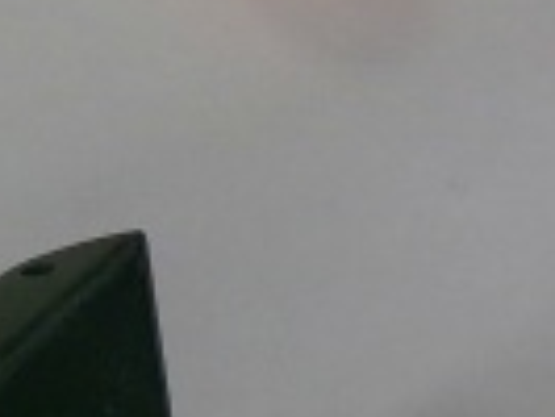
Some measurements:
1. Point (394, 106) is how far from the camera (metres)?
0.19m
2. How far back from the lens is point (323, 173) (metres)?
0.18m
3. Tell me how far into the scene point (369, 139) sits, measured from the camera. [metres]
0.19m
4. Depth to point (27, 168), please. [metres]
0.18m
5. depth of point (123, 31)
[metres]
0.21m
